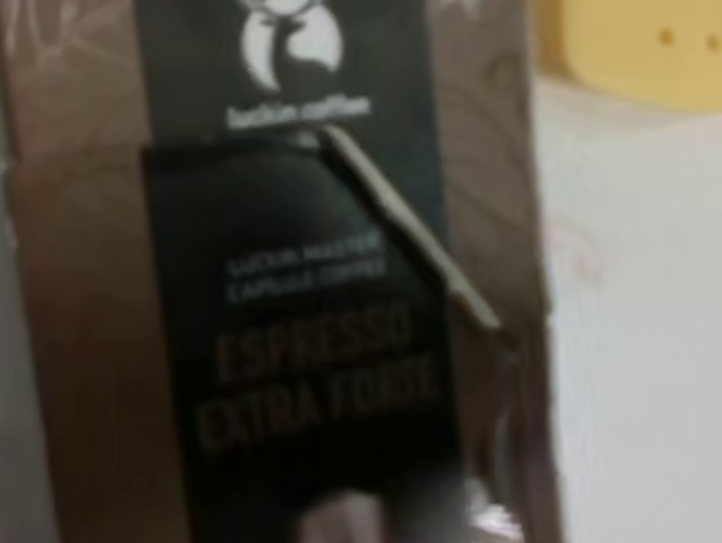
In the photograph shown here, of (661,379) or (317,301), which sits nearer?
(317,301)

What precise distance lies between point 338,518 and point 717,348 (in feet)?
0.468

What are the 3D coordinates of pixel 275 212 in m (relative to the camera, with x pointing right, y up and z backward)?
(-0.013, 0.009, -0.155)

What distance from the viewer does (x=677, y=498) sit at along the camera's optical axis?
0.869 ft

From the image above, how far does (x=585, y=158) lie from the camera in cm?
24.6

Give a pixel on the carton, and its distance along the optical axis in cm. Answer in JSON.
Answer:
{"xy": [283, 299], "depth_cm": 15.7}

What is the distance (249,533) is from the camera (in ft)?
0.518

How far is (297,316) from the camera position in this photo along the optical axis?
15.8 cm

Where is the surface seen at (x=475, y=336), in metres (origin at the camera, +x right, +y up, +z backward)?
(0.019, -0.011, -0.170)

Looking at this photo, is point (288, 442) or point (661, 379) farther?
point (661, 379)

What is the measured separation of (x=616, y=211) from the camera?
25.1 cm

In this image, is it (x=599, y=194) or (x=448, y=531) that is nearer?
(x=448, y=531)

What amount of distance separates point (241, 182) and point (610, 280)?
0.128 m

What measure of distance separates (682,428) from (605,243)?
0.053 metres

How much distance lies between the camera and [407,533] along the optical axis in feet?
0.548

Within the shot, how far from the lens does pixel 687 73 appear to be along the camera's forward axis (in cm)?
24.7

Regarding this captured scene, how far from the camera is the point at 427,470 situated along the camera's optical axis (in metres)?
0.168

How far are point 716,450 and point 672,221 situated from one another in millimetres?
61
